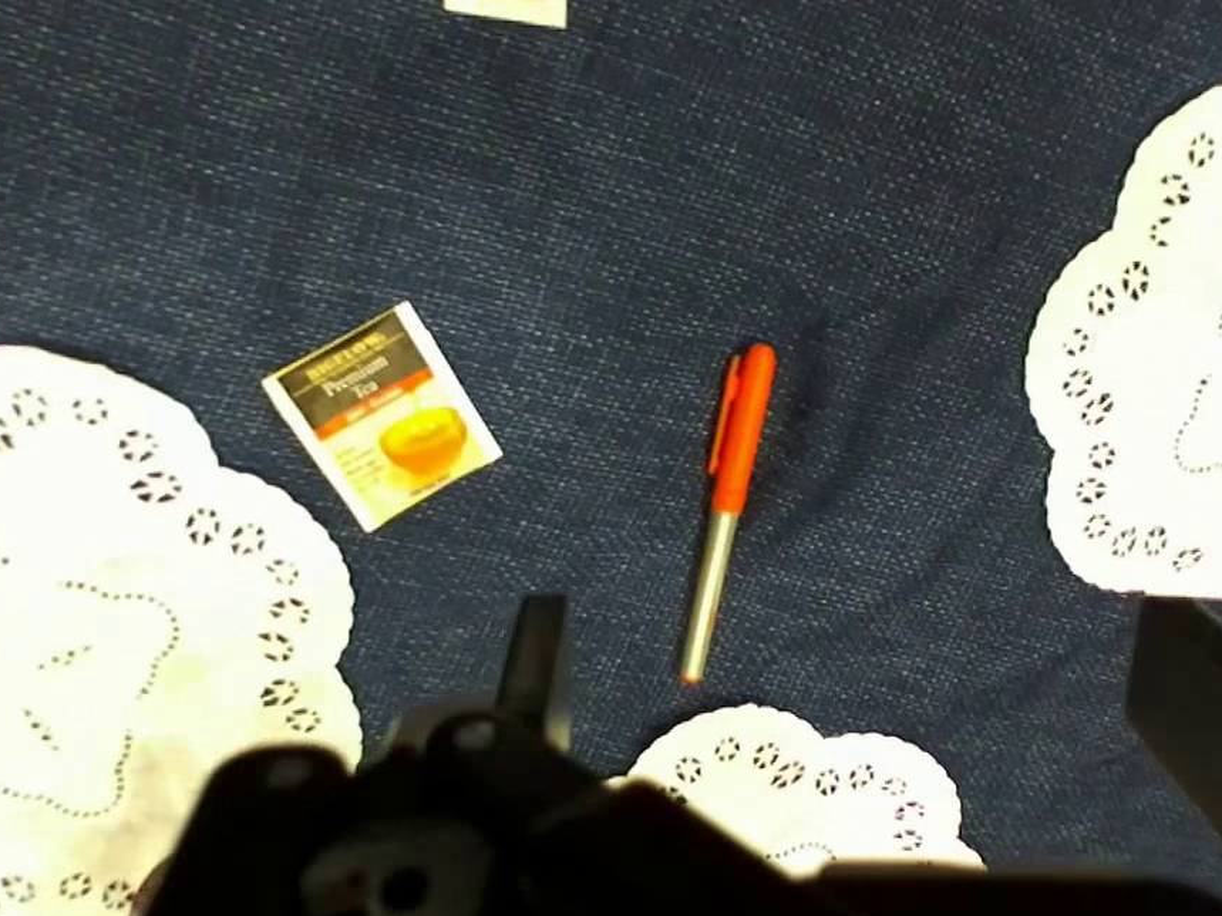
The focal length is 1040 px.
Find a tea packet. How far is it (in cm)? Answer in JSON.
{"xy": [383, 417], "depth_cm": 36.0}
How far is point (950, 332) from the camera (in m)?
0.401
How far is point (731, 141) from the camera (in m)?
0.355
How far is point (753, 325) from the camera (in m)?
0.381
